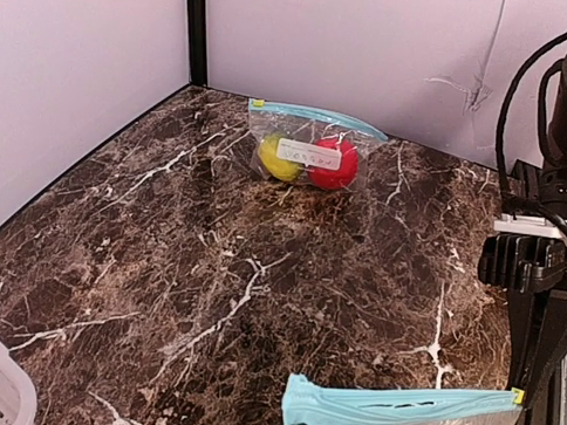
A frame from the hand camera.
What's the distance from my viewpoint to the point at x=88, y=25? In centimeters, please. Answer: It's about 56.2 cm away.
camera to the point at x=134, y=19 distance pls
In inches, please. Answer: I'd say 25.8 in.
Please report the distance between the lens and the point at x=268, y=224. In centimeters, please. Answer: Approximately 53.2 cm.
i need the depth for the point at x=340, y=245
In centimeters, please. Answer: 50.9 cm from the camera.
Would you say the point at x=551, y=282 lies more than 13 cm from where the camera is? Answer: Yes.
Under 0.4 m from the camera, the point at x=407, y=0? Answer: No.
